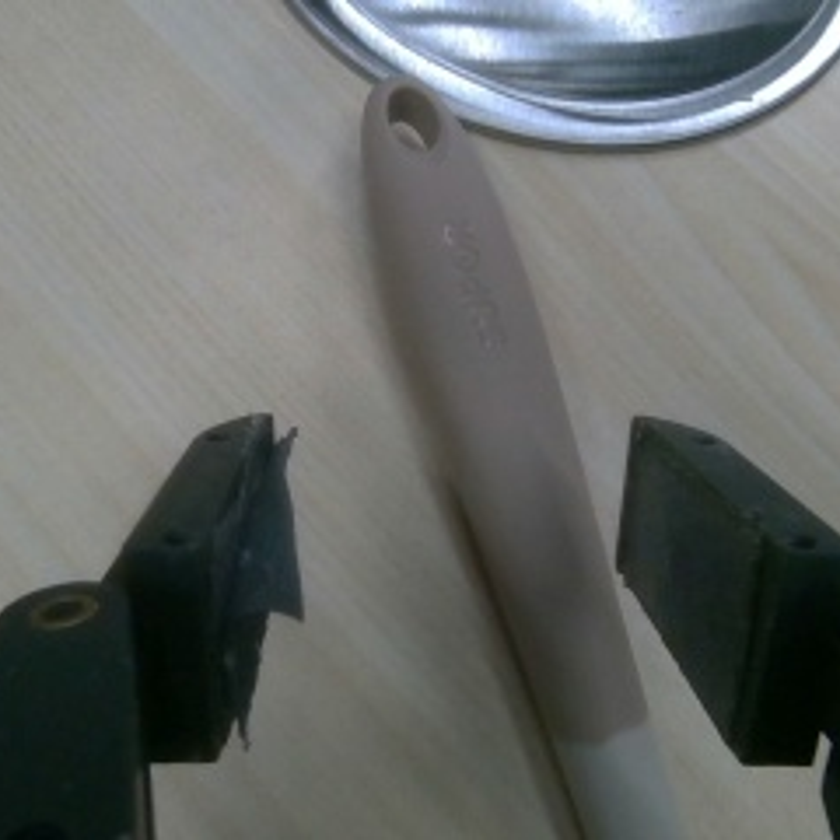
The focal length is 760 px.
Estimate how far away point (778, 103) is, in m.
0.162
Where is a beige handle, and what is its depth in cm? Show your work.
Position in the image: (481, 330)
Edges: (448, 485), (576, 446)
Size in pixels = sqrt((576 - 448)^2 + (485 - 446)^2) = 134 px
True size ≈ 2.4 cm
Distance from the camera = focal length * true size / size in pixels = 760 * 2.4 / 134 = 13.6 cm
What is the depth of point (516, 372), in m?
0.136
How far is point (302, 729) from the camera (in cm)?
12.6
